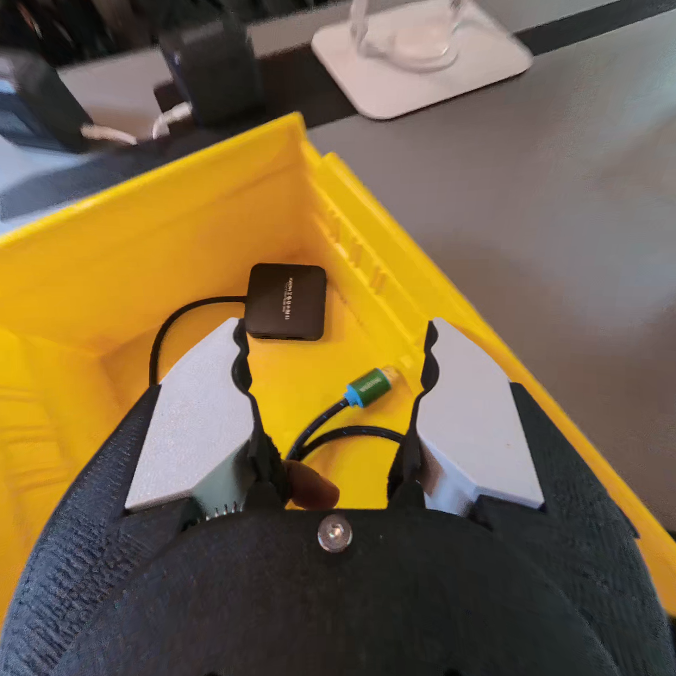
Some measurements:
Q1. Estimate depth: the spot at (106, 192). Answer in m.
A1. 0.141 meters

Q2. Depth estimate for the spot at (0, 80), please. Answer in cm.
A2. 22.8 centimeters

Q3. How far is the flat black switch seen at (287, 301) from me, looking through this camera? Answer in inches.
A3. 8.7 inches

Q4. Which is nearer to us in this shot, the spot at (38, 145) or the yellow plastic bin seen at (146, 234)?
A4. The yellow plastic bin seen at (146, 234)

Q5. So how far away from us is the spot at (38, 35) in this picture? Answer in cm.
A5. 113.9 centimeters

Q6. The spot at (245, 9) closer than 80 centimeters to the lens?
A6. No

